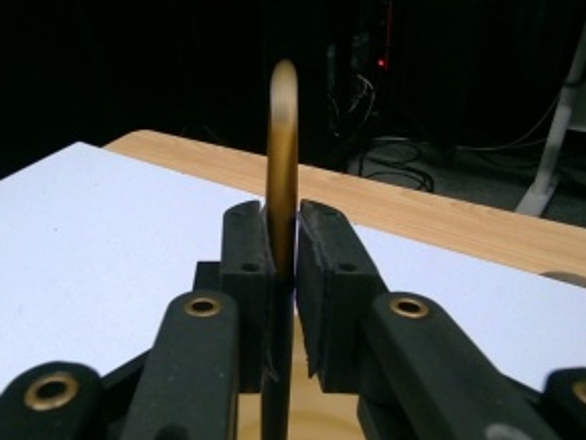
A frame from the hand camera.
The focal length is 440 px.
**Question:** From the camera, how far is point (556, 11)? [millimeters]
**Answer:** 1539 millimeters.

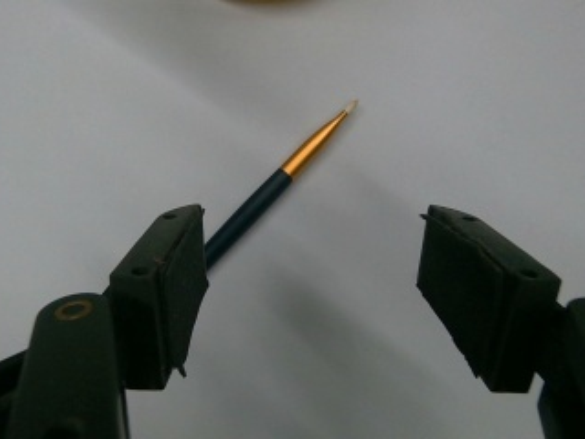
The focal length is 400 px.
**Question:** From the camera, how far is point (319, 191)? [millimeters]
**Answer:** 158 millimeters.

